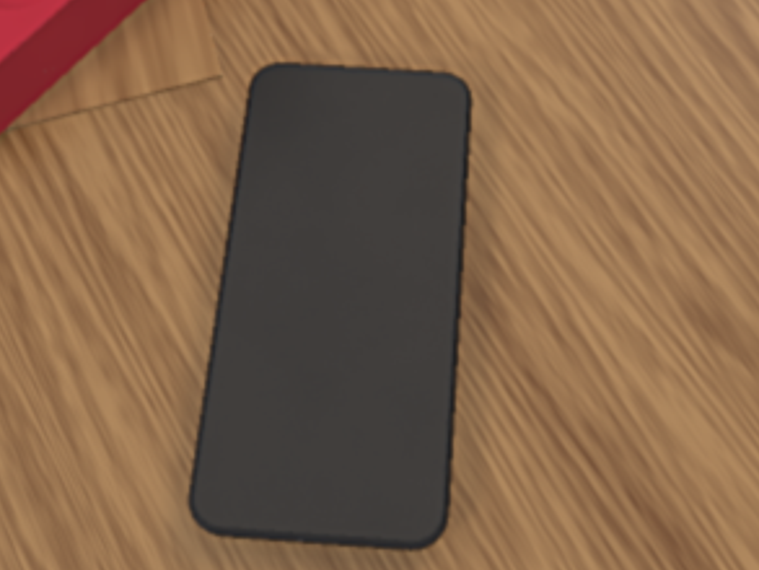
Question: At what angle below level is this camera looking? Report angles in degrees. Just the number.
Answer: 70

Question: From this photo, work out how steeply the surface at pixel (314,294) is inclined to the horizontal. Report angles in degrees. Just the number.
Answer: 0

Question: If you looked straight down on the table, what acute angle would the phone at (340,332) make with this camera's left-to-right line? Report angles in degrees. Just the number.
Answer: 85

